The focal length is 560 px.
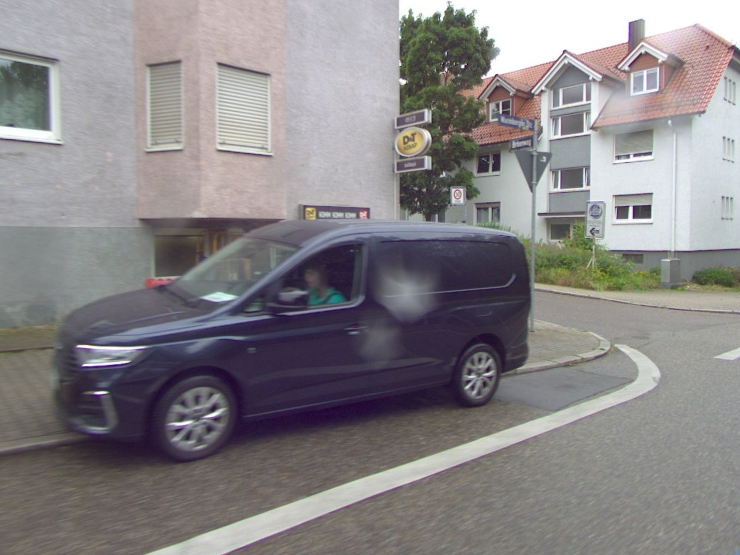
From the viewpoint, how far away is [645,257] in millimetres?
25701

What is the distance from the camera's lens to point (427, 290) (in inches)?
209

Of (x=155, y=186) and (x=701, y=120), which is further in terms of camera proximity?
(x=701, y=120)

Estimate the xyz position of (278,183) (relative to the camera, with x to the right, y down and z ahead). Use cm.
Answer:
(-166, -164, 987)

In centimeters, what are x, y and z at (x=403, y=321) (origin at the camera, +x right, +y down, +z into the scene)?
(29, 39, 514)

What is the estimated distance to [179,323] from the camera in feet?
13.1

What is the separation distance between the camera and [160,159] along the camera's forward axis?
9035 millimetres

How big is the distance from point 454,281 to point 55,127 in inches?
268

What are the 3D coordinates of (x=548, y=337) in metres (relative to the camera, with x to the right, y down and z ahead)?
(3.05, 0.98, 9.86)

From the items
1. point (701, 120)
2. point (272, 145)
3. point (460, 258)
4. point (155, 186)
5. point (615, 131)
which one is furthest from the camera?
point (615, 131)

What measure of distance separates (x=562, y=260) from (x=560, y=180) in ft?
32.4

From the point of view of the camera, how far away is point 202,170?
8831 mm

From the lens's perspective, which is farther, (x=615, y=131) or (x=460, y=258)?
(x=615, y=131)

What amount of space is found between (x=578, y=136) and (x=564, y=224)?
415cm

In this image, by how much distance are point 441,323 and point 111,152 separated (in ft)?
21.4

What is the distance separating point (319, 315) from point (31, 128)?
21.0 feet

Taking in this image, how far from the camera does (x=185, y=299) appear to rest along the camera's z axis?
14.7 ft

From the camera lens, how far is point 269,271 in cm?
451

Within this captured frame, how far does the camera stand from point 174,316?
417 cm

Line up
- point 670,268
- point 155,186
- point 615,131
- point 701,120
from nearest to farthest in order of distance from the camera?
1. point 155,186
2. point 670,268
3. point 701,120
4. point 615,131

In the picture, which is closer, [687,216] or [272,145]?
[272,145]

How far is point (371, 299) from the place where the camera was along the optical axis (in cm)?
488

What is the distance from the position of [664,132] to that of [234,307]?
25300mm
